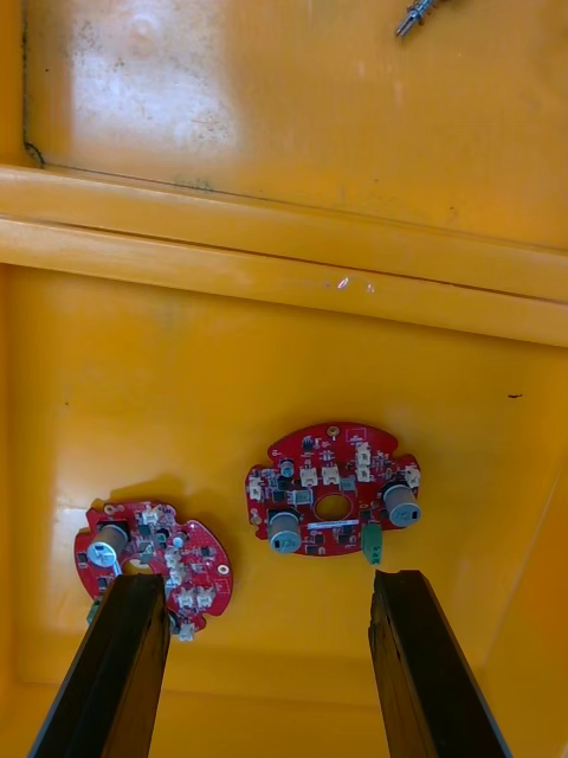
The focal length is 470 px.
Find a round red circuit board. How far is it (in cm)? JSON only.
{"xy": [195, 572], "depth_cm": 25.4}
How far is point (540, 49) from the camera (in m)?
0.197
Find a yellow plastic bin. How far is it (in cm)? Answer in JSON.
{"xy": [184, 245], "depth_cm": 15.5}
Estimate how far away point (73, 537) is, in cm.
26.4
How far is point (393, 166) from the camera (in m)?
0.209
